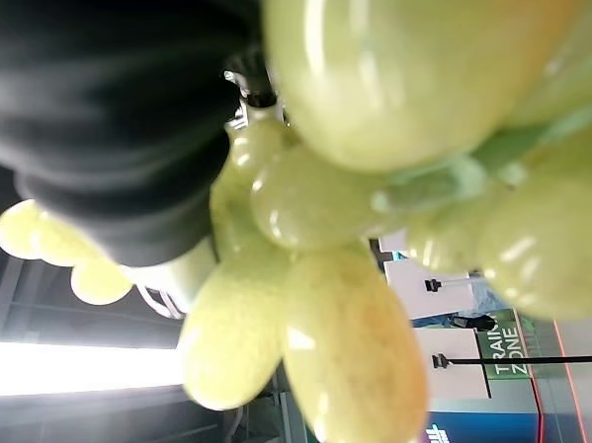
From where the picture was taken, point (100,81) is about 0.05 m away.
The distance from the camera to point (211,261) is 0.08 m.
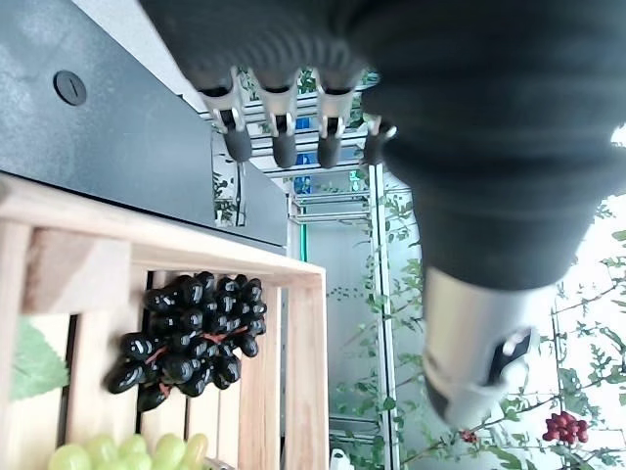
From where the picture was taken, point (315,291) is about 0.41 m away.
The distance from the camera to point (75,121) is 0.23 m.
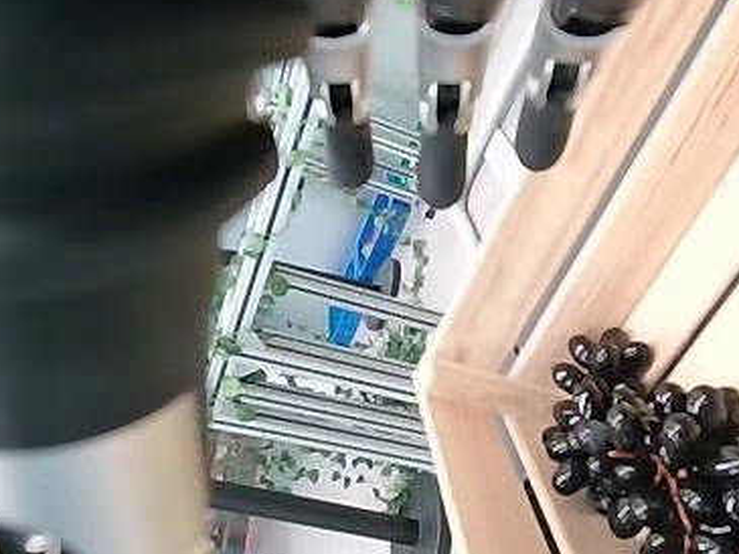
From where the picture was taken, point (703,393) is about 0.32 m away.
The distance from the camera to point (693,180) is 0.35 m.
